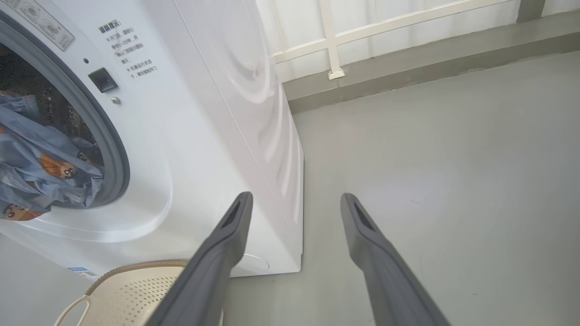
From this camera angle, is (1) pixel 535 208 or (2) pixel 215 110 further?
(1) pixel 535 208

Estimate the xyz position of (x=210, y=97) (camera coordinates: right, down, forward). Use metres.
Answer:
(-0.086, -0.072, 0.243)

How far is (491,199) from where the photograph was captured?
46.1 cm

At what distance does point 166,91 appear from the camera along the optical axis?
21.1 centimetres

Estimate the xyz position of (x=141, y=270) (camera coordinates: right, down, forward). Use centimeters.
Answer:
(-30.8, 22.3, 45.7)

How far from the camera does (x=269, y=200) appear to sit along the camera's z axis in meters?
0.36

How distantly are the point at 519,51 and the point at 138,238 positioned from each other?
1318 mm

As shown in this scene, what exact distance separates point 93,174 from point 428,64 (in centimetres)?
107.6

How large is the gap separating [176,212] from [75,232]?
0.835ft

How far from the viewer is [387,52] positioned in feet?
3.49

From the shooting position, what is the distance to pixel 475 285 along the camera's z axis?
362mm

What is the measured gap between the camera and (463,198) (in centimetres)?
48.3

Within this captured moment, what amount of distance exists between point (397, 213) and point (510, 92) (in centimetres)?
61.4

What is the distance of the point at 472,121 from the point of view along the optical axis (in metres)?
0.65

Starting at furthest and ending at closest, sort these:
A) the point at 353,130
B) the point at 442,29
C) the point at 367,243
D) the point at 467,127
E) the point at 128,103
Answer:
1. the point at 442,29
2. the point at 353,130
3. the point at 467,127
4. the point at 128,103
5. the point at 367,243

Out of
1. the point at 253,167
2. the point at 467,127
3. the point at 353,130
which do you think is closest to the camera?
the point at 253,167

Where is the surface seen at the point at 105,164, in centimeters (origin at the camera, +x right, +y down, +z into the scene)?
(-25.2, 0.1, 30.0)

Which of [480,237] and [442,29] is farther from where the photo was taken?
[442,29]

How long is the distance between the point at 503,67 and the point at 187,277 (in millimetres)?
1192

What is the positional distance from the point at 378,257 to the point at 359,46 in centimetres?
116.9

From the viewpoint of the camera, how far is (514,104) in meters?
0.65

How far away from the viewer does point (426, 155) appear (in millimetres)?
609

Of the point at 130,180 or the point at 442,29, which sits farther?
the point at 442,29
